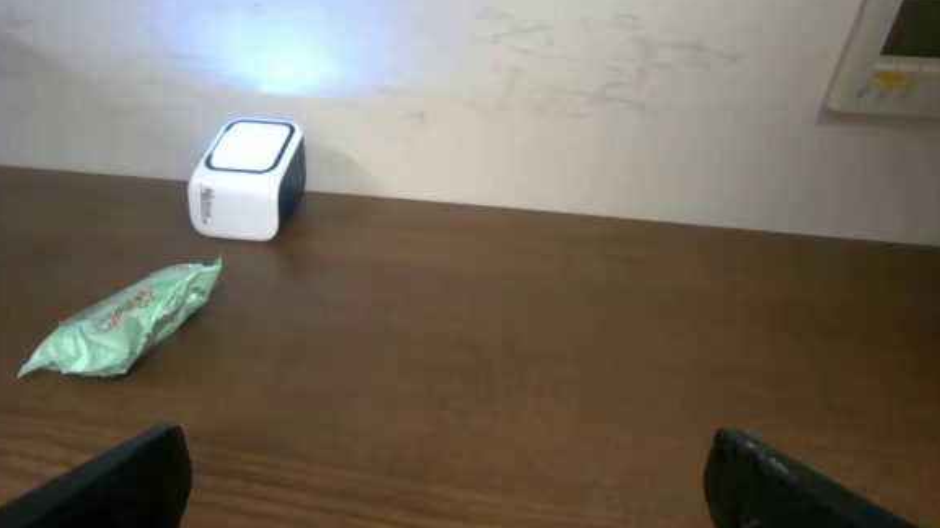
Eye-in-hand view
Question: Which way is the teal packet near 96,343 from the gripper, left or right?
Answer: Left

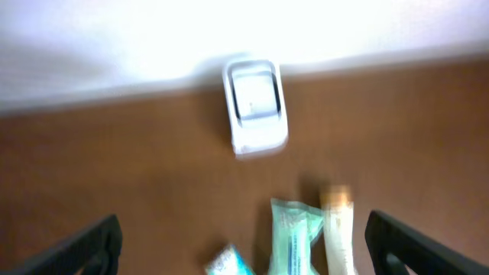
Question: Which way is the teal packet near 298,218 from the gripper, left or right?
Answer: Right

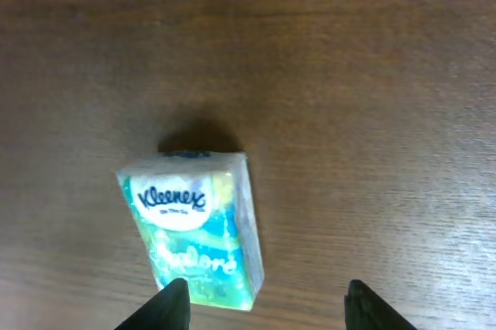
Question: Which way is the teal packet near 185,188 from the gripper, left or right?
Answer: Left

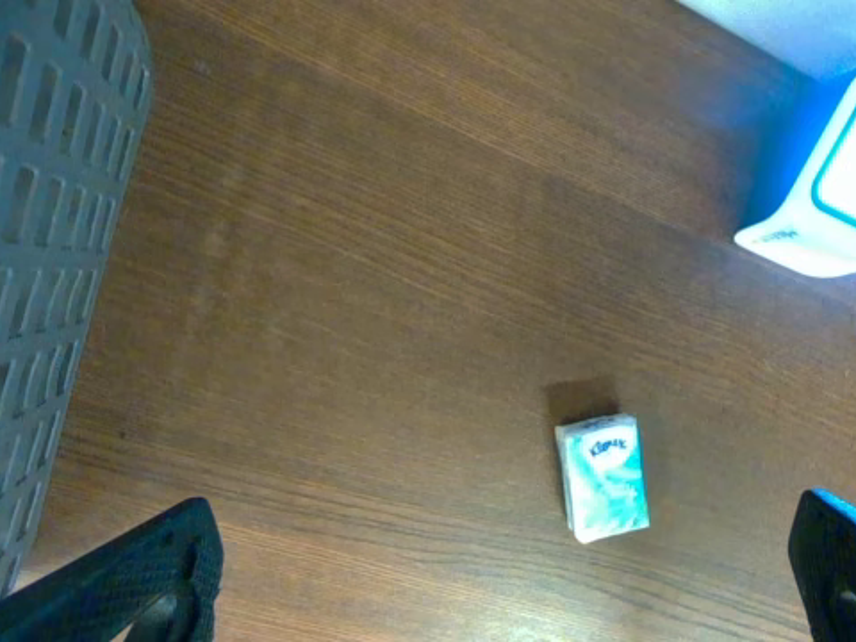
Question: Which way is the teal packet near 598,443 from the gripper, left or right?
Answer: Right

